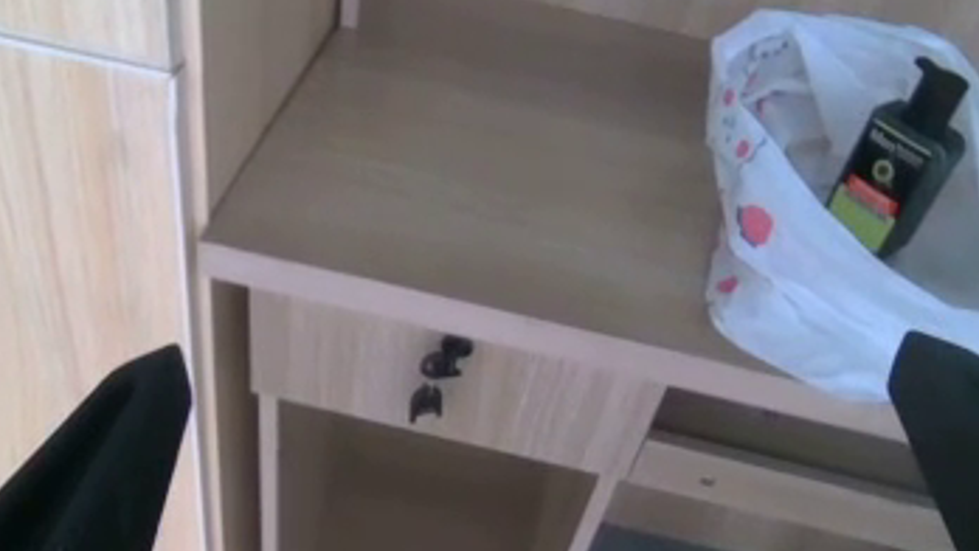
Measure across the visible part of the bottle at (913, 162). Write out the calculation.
True size ~ 5.7 cm
Opposite edges: (864, 132), (943, 181)
Size in pixels = sqrt((943 - 864)**2 + (181 - 132)**2) = 93 px
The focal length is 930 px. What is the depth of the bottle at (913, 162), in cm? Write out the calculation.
Distance = focal length * true size / size in pixels = 930 * 5.7 / 93 = 57.0 cm
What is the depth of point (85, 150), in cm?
49.1
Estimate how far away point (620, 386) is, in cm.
56.3
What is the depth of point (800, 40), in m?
0.604
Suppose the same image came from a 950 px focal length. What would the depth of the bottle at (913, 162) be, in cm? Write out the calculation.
Distance = focal length * true size / size in pixels = 950 * 5.7 / 93 = 58.2 cm
